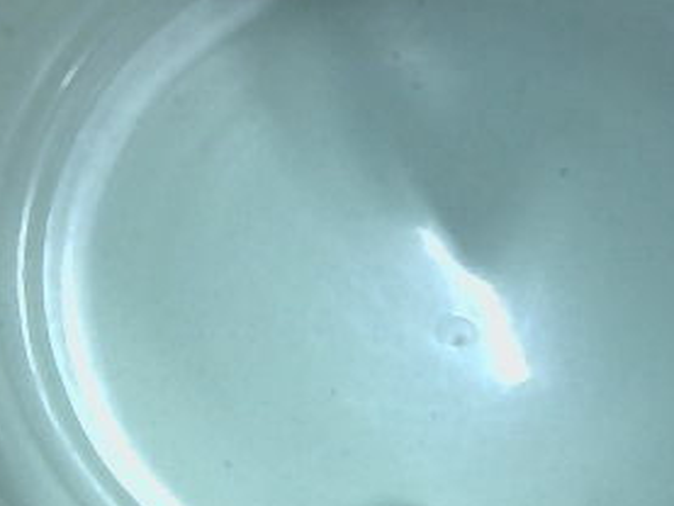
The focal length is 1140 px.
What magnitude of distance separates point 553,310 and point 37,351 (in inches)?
3.67

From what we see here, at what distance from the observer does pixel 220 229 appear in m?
0.201

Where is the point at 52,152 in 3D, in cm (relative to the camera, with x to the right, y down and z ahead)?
(-4.5, -1.6, 19.1)

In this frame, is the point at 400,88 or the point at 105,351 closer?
the point at 400,88

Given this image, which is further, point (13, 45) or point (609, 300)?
point (609, 300)

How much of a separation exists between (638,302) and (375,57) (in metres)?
0.065

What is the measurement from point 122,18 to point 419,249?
62mm

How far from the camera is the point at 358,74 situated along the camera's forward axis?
187 millimetres

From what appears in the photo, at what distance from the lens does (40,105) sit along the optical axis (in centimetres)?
18.5

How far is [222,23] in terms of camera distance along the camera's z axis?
182mm

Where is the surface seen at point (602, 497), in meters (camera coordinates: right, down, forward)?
(0.053, 0.049, 0.222)

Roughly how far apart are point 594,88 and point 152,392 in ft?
0.322

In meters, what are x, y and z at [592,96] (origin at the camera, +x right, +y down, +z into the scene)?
(0.042, -0.026, 0.186)

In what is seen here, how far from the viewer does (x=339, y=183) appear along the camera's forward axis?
0.644 feet

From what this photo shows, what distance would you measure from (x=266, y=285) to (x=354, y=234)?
1.9 centimetres

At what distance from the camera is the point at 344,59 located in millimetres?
186

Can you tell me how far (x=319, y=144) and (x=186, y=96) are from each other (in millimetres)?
23

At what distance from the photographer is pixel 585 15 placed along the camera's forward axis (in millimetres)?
179

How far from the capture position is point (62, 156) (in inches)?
7.56

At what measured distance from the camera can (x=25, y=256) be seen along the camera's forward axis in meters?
0.200

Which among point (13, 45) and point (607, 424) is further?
point (607, 424)
